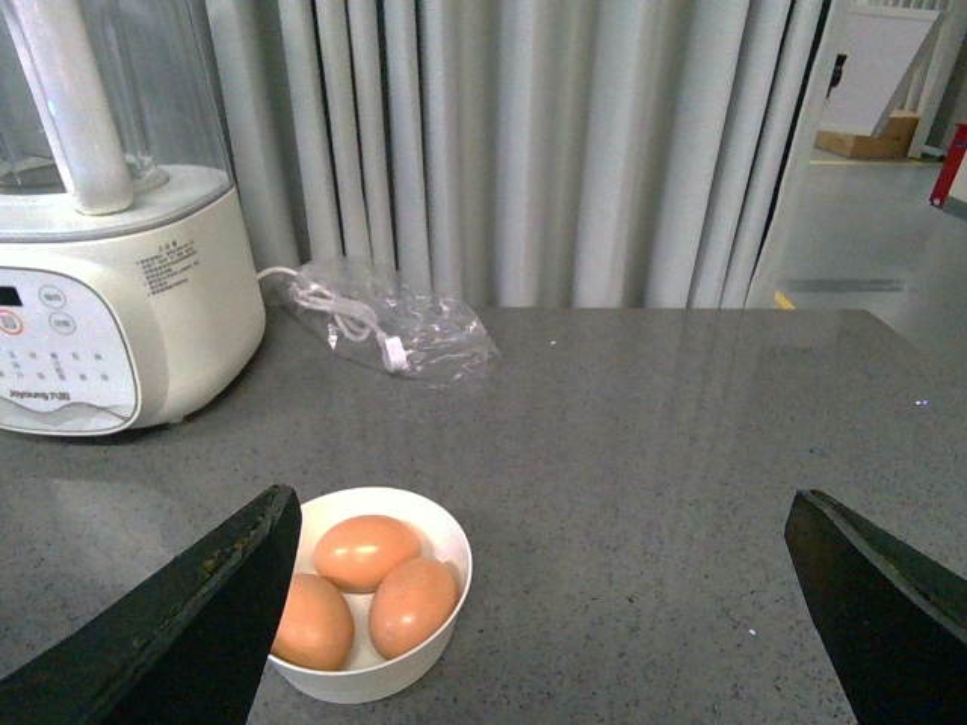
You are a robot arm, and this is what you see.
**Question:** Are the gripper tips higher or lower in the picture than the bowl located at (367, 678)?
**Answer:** In the picture, the gripper tips appear higher than the bowl located at (367, 678).

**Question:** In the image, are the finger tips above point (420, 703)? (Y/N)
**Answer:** Y.

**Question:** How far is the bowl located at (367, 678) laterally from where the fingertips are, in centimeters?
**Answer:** My estimate is 6.0 cm to the left.

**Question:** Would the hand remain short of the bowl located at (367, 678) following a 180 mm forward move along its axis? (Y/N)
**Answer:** N

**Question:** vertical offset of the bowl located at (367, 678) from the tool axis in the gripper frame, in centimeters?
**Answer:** Move 18.2 cm down.

